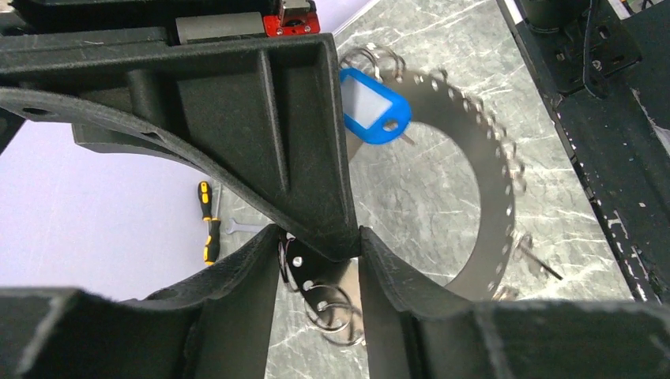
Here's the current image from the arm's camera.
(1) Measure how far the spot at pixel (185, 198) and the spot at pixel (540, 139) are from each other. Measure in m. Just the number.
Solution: 0.717
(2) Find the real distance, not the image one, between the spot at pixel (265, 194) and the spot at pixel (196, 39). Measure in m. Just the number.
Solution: 0.056
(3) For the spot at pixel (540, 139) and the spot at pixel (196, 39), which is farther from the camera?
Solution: spot at pixel (540, 139)
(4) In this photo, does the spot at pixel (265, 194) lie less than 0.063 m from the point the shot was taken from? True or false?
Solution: false
